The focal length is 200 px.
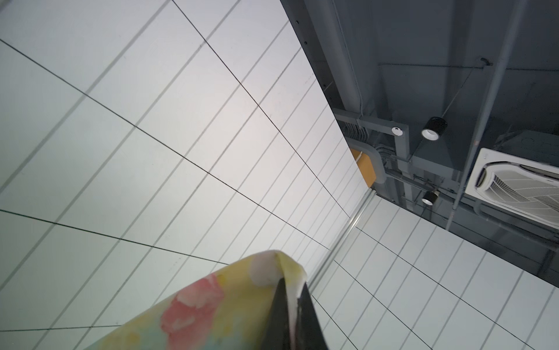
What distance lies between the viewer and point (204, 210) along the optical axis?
40.8 cm

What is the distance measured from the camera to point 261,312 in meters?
0.088

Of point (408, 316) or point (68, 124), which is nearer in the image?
point (68, 124)

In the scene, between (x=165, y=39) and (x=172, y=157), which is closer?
(x=165, y=39)

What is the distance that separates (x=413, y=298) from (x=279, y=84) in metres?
0.771

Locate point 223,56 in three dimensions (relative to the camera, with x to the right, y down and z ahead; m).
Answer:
(-0.110, -0.184, 0.325)

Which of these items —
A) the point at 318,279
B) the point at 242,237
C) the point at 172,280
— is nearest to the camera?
the point at 172,280

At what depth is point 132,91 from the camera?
26.4 cm

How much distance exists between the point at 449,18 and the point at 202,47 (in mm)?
2334

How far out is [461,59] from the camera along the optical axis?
1886mm

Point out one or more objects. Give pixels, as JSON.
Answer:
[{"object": "floral skirt", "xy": [194, 312]}]

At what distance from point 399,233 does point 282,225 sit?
0.493 metres

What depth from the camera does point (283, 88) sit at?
1.392ft

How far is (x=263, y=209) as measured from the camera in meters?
0.524

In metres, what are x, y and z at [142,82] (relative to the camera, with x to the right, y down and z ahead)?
(-0.200, -0.118, 0.267)

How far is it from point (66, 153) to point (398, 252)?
91.0 cm

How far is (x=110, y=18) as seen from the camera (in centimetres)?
22.7

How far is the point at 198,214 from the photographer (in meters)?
0.402
